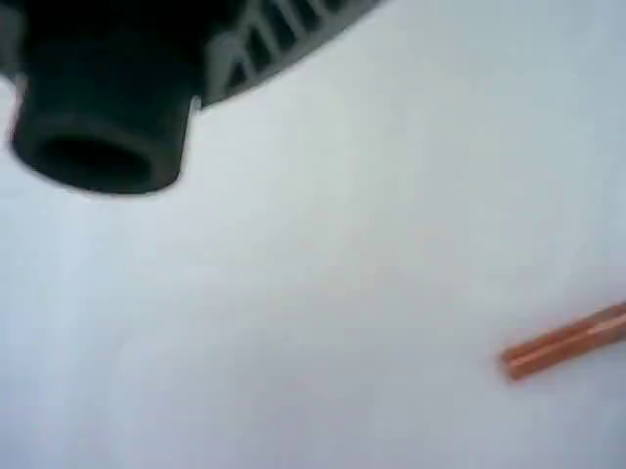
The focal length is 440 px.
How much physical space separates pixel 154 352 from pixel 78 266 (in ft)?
0.230

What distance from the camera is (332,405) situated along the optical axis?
253 millimetres

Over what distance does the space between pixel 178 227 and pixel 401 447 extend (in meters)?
0.180

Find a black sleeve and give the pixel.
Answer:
(98, 132)

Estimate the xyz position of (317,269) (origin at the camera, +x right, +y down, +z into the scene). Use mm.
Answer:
(6, 24, 261)

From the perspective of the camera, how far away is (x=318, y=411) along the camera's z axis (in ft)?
0.829

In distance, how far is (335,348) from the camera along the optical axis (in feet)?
0.839

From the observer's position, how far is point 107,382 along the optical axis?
26.3cm

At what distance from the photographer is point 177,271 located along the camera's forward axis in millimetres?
266

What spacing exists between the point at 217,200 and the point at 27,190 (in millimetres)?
119

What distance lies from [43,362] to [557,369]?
0.296 metres

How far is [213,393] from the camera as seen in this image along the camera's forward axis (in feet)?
0.846

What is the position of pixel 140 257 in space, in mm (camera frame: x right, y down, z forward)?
(-101, 18, 269)

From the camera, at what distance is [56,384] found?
264mm

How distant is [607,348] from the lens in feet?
0.805
